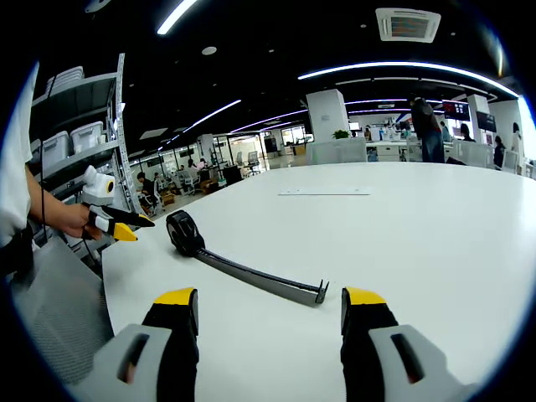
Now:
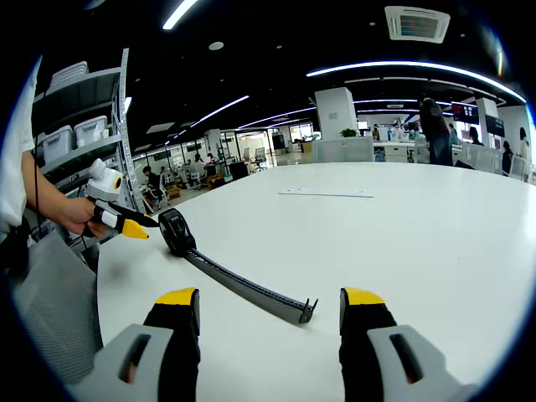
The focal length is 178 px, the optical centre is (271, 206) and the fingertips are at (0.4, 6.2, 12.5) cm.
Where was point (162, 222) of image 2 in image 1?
[172, 223]
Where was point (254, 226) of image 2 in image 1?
[259, 225]
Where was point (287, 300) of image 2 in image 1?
[301, 285]
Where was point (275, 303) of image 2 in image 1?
[290, 289]
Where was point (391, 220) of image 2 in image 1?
[387, 215]
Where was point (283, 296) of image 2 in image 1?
[296, 282]
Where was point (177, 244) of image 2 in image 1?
[186, 245]
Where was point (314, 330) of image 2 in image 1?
[328, 309]
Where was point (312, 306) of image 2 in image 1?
[325, 289]
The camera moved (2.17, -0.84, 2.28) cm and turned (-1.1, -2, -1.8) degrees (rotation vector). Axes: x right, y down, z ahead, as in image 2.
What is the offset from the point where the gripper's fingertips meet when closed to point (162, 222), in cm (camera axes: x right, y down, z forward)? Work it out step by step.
In image 1: (172, 223)
Lens distortion: too large to triangulate
Depth by eye ≈ 29.0 cm
Right of the camera ≈ -20.4 cm
Down from the camera ≈ 3.1 cm
Offset = (right, down, depth) - fingertips = (-20.4, 3.1, 29.0) - (0.4, 6.2, 12.5) = (-20.8, -3.1, 16.5) cm
Between the fingers? no
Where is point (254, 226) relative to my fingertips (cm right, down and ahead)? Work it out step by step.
In image 1: (259, 225)
Lens distortion: small
Without the rotation = (259, 225) rotated by (1.1, 2, 1.8) degrees = (265, 221)
Parallax in x = 265 - 254 = 11 px
Pixels from centre = 265 - 271 = -6 px
Depth = (focal length · move right - pixels from centre · move ahead) / parallax = (178 · 2.17 - (-6) · 2.28) / 11 = (386.26 - (-13.68)) / 11 = 399.94 / 11 = 36.4 cm
Right of the camera = (x - centre x) · depth / focal length = (254 - 271) · 36.4 / 178 = -3.5 cm
Down from the camera = (y - centre y) · depth / focal length = (226 - 206) · 36.4 / 178 = 4.1 cm
Offset = (right, down, depth) - fingertips = (-3.5, 4.1, 36.4) - (0.4, 6.2, 12.5) = (-3.9, -2.1, 23.9) cm
Between the fingers? no
